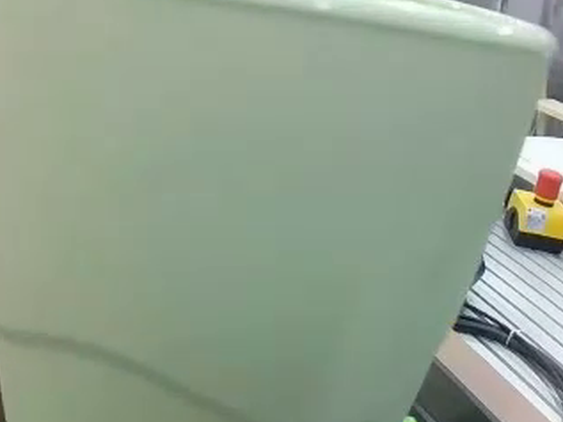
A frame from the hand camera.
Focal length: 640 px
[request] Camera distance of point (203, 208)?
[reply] 6.2 cm
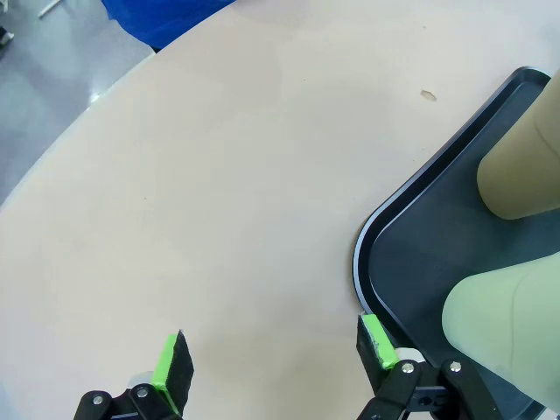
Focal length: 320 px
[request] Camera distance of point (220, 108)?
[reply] 27.1 cm
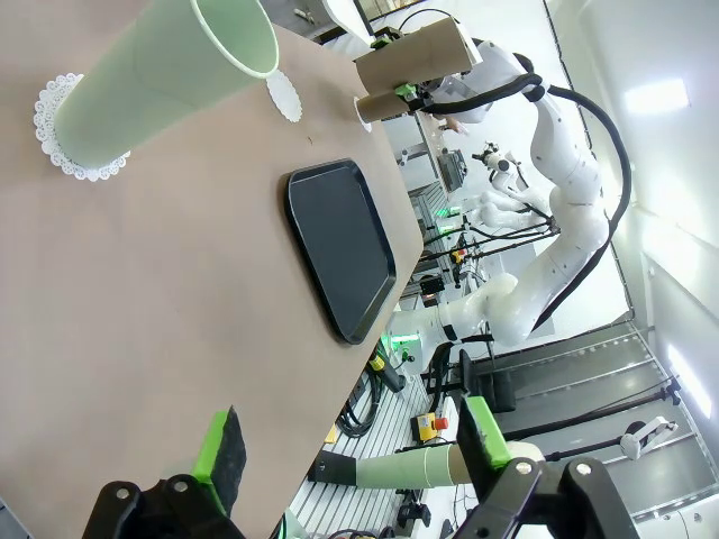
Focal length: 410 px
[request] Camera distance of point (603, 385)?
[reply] 329.9 cm
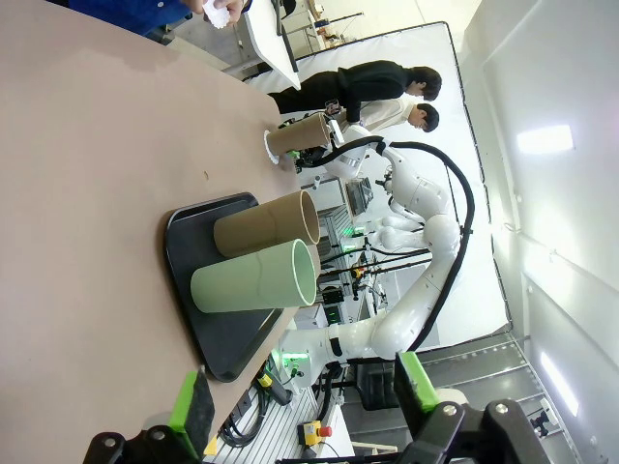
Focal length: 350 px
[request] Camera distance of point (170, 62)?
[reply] 52.2 cm
